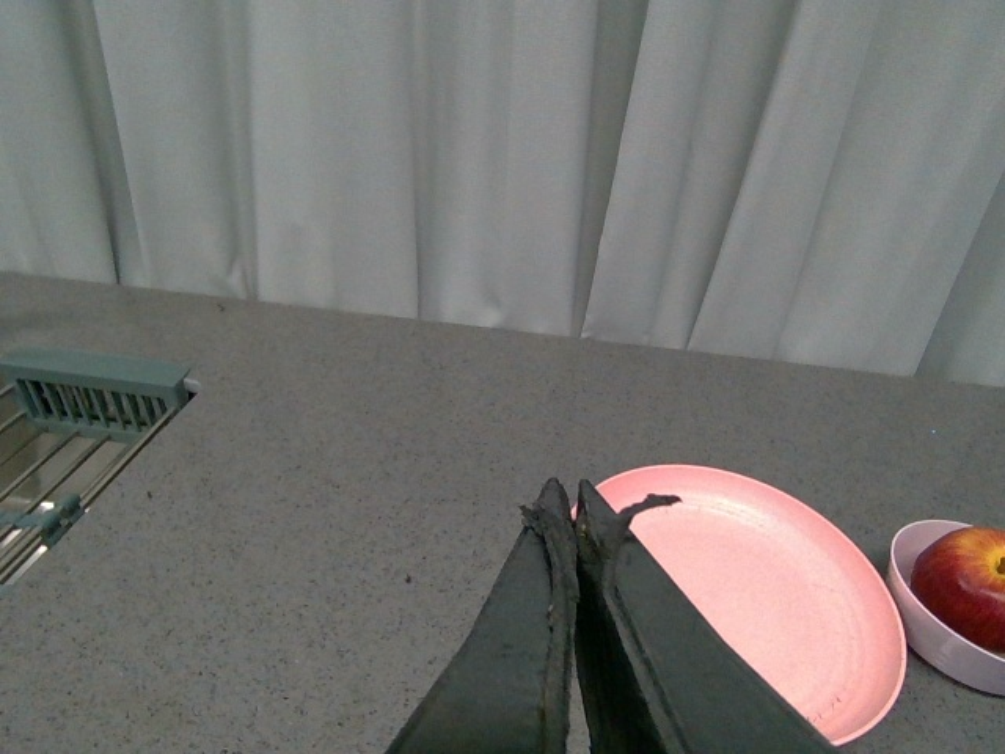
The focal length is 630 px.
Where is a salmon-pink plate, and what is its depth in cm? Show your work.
Position in the image: (779, 581)
Edges: (662, 465), (896, 698)
Size in pixels = √((896 − 662)² + (698 − 465)²) = 330 px
True size ≈ 21.4 cm
Depth = focal length × true size ÷ size in pixels = 630 × 21.4 ÷ 330 = 40.9 cm
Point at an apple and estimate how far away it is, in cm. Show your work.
Position in the image: (958, 580)
Edges: (957, 530), (957, 632)
Size in pixels = 632 − 530 = 102 px
True size ≈ 6.5 cm
Depth = focal length × true size ÷ size in pixels = 630 × 6.5 ÷ 102 = 40.1 cm
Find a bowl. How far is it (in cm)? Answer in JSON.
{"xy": [950, 652], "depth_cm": 38.9}
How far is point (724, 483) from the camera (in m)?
0.508
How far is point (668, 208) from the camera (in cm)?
65.7
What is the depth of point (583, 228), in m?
0.699
